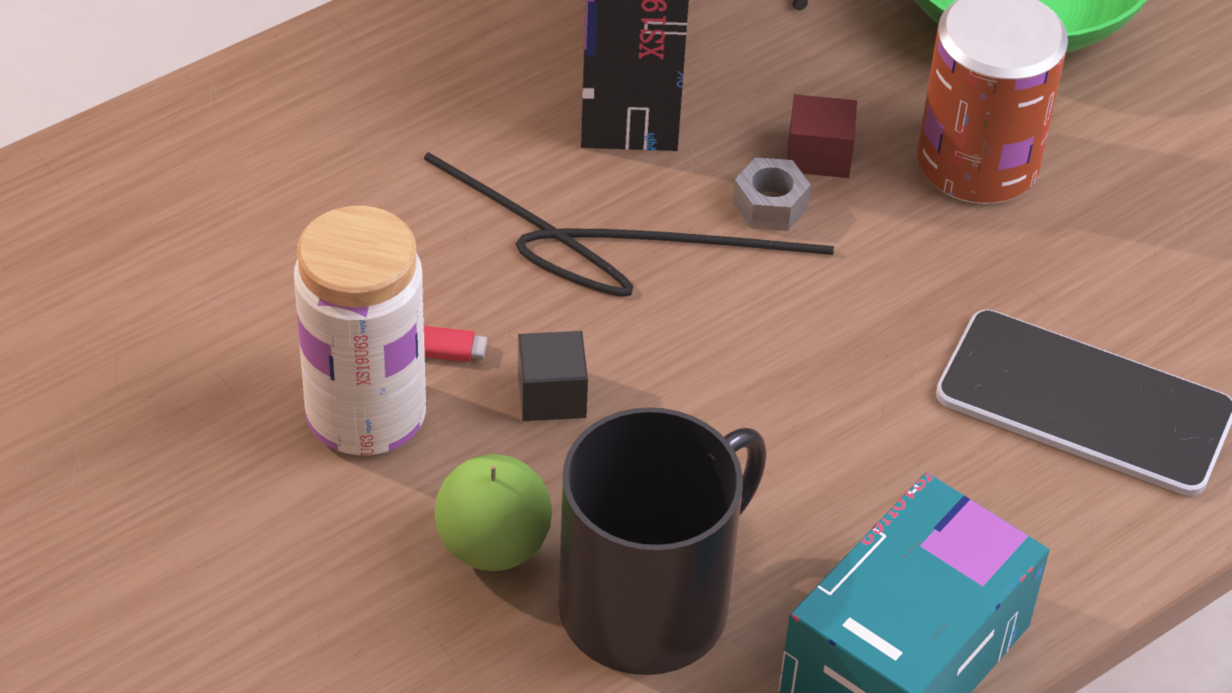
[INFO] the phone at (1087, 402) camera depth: 5 feet
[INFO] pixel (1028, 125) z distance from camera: 5 feet
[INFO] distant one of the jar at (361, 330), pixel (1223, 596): pixel (1223, 596)
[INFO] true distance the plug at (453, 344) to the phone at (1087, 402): 1 foot
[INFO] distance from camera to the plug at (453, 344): 5 feet
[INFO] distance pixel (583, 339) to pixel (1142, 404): 1 foot
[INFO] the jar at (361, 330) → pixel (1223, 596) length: 3 feet
